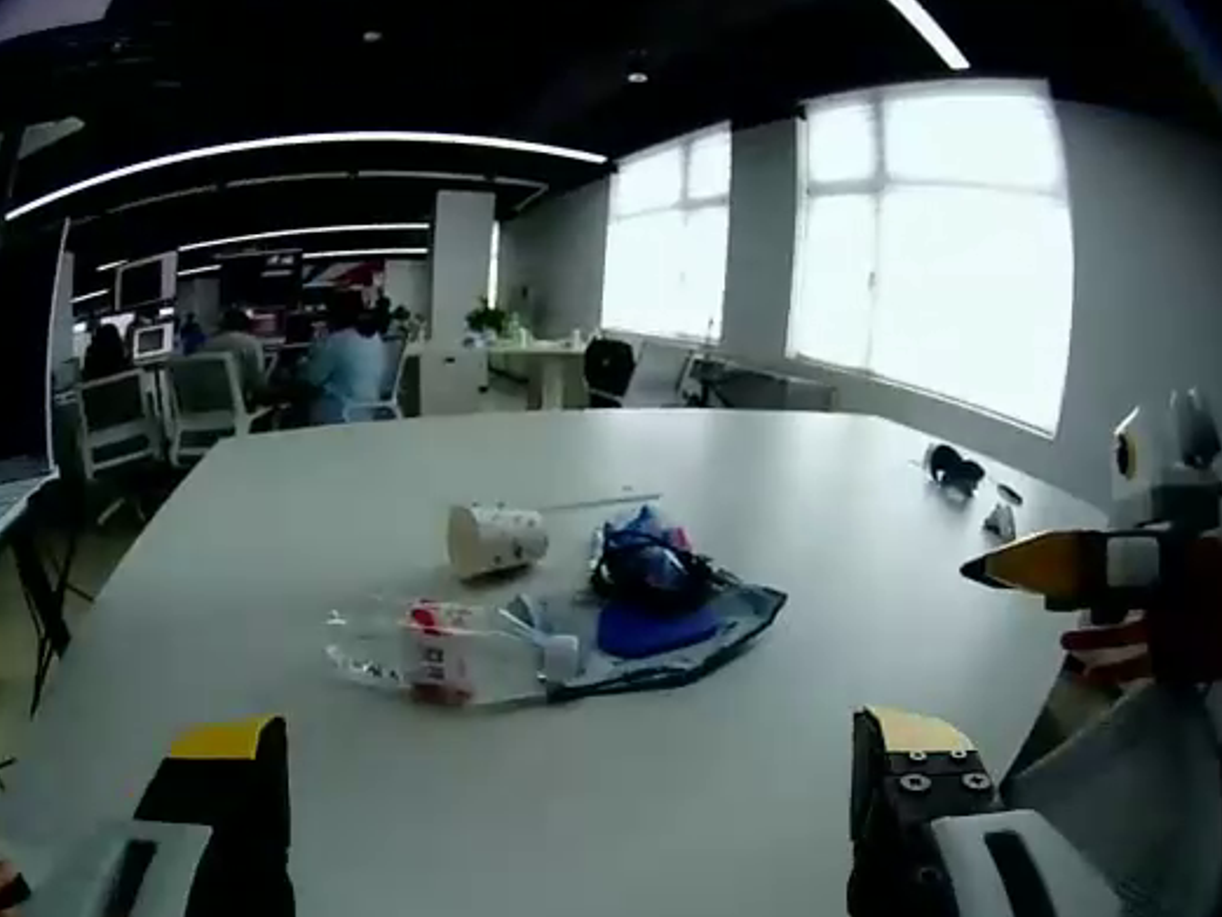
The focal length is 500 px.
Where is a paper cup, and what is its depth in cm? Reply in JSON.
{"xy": [491, 538], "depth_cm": 43.8}
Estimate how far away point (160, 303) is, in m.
2.26
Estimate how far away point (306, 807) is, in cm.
21.7
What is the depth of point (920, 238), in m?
1.77
